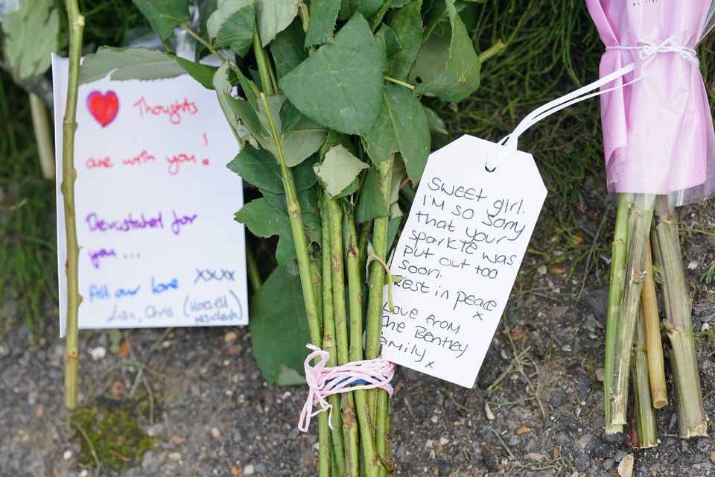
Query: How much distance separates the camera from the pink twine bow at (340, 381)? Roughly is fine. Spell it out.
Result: forty-nine centimetres
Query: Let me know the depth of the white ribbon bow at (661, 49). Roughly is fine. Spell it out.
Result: forty-eight centimetres
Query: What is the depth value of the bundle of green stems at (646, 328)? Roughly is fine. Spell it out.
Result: fifty-one centimetres
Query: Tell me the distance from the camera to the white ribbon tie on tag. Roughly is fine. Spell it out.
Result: fifty-two centimetres
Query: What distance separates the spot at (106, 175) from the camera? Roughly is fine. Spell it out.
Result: fifty-nine centimetres
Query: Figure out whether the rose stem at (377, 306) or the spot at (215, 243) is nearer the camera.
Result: the rose stem at (377, 306)
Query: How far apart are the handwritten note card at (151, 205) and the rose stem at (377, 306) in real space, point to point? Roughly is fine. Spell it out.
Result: eighteen centimetres
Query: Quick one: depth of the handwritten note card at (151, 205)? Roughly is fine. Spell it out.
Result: fifty-nine centimetres
